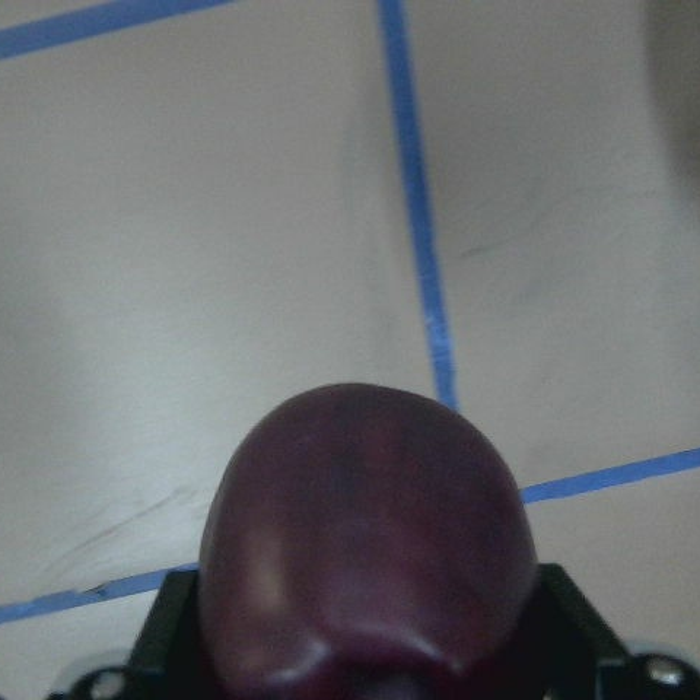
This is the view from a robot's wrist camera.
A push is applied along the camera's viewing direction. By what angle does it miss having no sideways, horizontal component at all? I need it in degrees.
approximately 18 degrees

